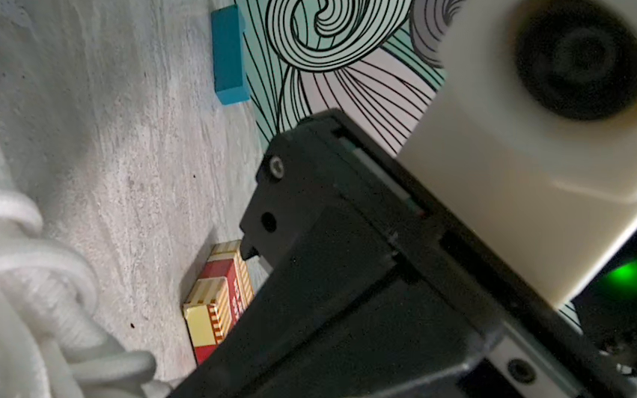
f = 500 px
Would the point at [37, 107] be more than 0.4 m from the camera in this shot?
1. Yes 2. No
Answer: 2
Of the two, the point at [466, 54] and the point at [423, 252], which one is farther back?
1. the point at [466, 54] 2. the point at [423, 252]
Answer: 2
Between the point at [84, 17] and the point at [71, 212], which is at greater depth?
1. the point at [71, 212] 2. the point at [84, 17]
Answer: 2
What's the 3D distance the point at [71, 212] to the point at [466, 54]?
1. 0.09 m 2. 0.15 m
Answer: 2
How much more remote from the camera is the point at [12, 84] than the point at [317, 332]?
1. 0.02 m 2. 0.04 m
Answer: 2
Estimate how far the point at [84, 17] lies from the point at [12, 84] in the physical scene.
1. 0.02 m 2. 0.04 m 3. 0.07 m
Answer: 3
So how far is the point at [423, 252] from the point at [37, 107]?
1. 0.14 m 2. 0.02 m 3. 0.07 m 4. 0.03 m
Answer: 1
